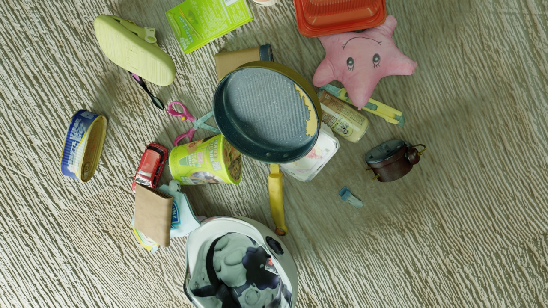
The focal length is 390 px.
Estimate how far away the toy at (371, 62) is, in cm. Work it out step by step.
Edge pixels: (313, 85), (396, 45)
Physical size parallel to the image plane: about 17.2 cm
Size in pixels = sqrt((396 - 313)^2 + (85 - 45)^2) = 92 px
Distance from the camera = focal length * physical size / size in pixels = 390 * 17.2 / 92 = 72.9 cm
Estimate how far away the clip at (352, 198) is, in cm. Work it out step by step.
Edge pixels: (340, 189), (360, 208)
Physical size parallel to the image plane: about 5.8 cm
Size in pixels = sqrt((360 - 340)^2 + (208 - 189)^2) = 28 px
Distance from the camera = focal length * physical size / size in pixels = 390 * 5.8 / 28 = 80.8 cm
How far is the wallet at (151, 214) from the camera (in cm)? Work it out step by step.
Edge pixels: (138, 183), (167, 246)
Physical size parallel to the image plane: about 13.9 cm
Size in pixels = sqrt((167 - 138)^2 + (246 - 183)^2) = 69 px
Distance from the camera = focal length * physical size / size in pixels = 390 * 13.9 / 69 = 78.6 cm
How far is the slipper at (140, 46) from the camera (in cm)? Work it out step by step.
Edge pixels: (94, 25), (175, 67)
Physical size parallel to the image plane: about 17.8 cm
Size in pixels = sqrt((175 - 94)^2 + (67 - 25)^2) = 91 px
Distance from the camera = focal length * physical size / size in pixels = 390 * 17.8 / 91 = 76.3 cm
